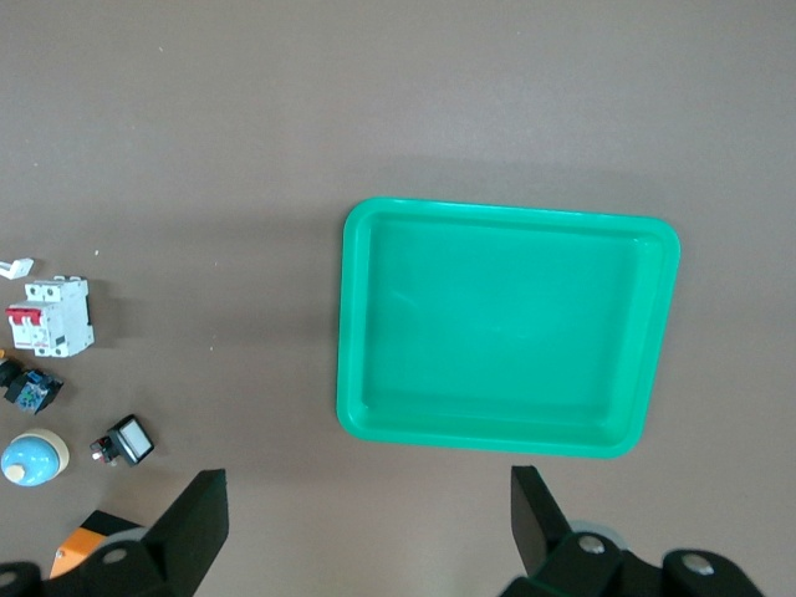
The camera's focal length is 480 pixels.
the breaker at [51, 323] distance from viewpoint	48 centimeters
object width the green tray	33 centimeters
